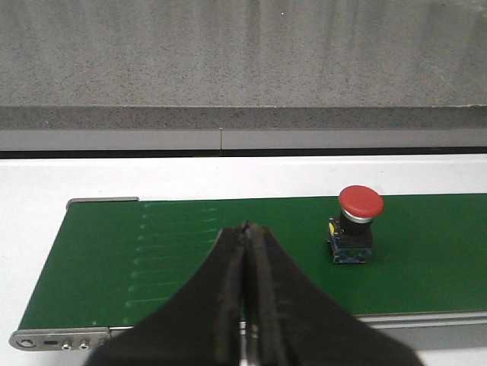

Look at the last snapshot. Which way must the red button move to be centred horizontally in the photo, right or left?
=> left
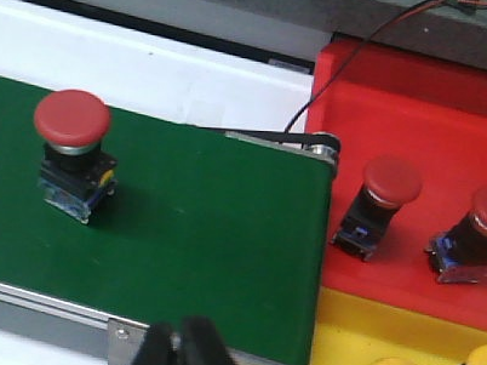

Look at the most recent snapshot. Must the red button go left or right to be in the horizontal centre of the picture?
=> right
